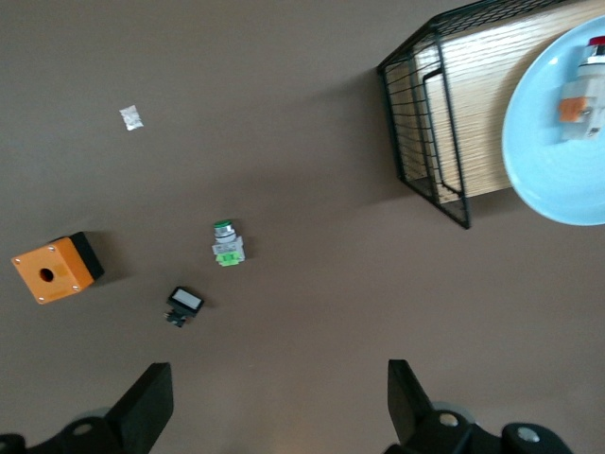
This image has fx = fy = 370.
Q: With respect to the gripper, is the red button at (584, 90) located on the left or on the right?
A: Right
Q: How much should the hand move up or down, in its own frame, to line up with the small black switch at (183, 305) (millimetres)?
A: Down by 87 millimetres
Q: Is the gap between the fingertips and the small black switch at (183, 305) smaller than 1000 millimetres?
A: Yes
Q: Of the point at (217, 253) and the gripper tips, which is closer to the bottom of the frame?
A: The gripper tips
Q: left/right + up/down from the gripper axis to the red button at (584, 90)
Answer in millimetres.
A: Right by 258 millimetres, then up by 173 millimetres
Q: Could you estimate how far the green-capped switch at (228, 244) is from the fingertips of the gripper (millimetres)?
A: 391 millimetres
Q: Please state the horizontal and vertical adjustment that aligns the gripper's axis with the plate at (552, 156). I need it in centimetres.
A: Right by 25.0 centimetres, then up by 11.8 centimetres
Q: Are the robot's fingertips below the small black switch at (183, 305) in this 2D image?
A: Yes
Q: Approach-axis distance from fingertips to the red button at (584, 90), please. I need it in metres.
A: 0.175 metres
